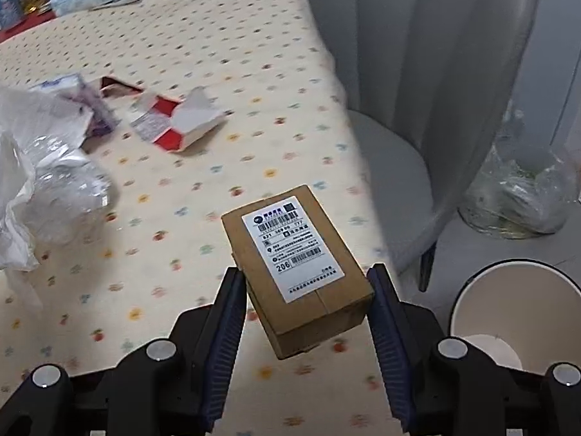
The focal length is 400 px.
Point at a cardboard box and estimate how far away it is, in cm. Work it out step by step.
Location: (308, 288)
Edges: (248, 290), (344, 245)
Span in pixels = sqrt((344 - 248)**2 + (290 - 245)**2) = 106 px
True span ~ 3.1 cm
Distance from the camera = focal length * true span / span in pixels = 400 * 3.1 / 106 = 11.7 cm
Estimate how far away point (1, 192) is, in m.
0.144
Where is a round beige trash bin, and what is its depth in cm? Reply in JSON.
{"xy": [526, 315], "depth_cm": 58.7}
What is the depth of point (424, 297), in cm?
94.0
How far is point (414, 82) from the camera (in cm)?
65.2
